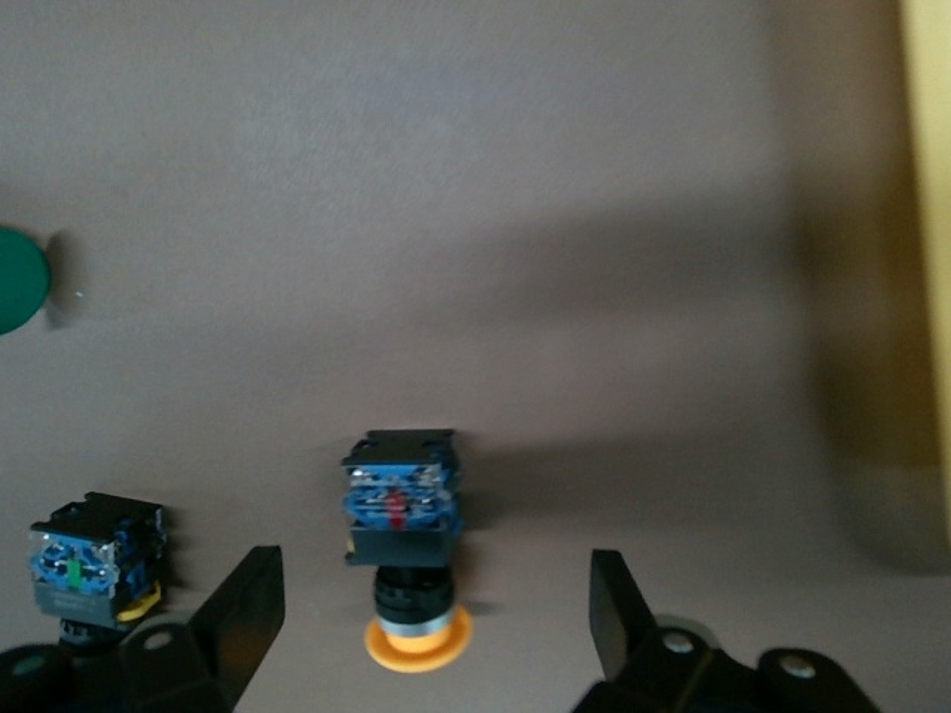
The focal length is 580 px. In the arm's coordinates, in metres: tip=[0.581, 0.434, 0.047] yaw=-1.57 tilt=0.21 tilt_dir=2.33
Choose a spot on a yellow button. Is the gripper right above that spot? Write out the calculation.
Yellow button: at (404, 554)
Going straight down, the gripper lands at: (461, 507)
Offset right in the image ~ -0.018 m
Offset up in the image ~ -0.013 m
Image right, in the arm's axes = (cos(yaw), sin(yaw)) = (cos(-1.57), sin(-1.57)) = (0.001, -1.000)
Image up, in the arm's axes = (-sin(yaw), cos(yaw)) = (1.000, 0.001)
Move = offset right * image right + offset up * image up = -0.018 * (0.001, -1.000) + (-0.013) * (1.000, 0.001) = (-0.013, 0.018) m
Target = tip + move = (0.581, 0.434) + (-0.013, 0.018) = (0.568, 0.452) m
Length of the move = sqrt((-0.013)**2 + 0.018**2) = 0.022 m
Lined up (within 0.02 m)? 0.022 >= 0.02, so no
